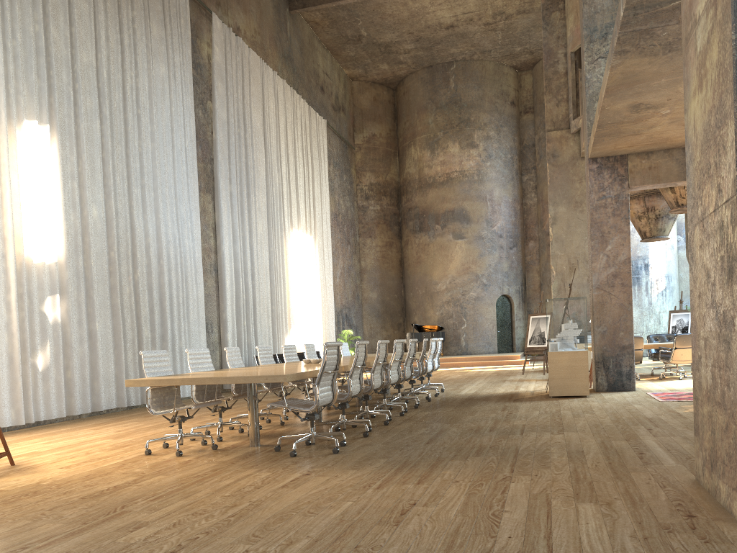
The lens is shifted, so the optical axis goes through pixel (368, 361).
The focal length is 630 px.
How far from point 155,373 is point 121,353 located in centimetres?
493

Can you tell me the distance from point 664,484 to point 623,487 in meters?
0.27

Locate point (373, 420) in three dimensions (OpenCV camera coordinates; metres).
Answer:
(0.06, 0.75, 8.07)

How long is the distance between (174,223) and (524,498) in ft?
34.7

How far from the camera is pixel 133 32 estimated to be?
11.6 m

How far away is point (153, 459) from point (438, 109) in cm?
2185

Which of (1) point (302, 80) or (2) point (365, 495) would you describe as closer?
(2) point (365, 495)

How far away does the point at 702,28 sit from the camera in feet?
11.7

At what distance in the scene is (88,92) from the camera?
10.4m

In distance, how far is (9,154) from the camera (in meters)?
8.80

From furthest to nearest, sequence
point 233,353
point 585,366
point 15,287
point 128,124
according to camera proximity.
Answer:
point 128,124 → point 585,366 → point 15,287 → point 233,353

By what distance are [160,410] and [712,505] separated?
478cm

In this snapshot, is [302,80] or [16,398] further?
[302,80]

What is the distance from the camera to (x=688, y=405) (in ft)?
26.9

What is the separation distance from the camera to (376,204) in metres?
25.9

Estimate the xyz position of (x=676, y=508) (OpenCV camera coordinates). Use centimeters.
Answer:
(171, 82, 352)

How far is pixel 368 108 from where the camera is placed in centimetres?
2571

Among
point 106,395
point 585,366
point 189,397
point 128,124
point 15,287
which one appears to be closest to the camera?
point 15,287

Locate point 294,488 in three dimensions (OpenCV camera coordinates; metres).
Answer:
(-0.52, 0.89, 4.44)

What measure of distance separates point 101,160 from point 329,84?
1409 cm

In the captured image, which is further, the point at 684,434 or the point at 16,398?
the point at 16,398

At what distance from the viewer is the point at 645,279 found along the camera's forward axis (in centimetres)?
2284

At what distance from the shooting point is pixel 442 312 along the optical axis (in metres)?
24.7
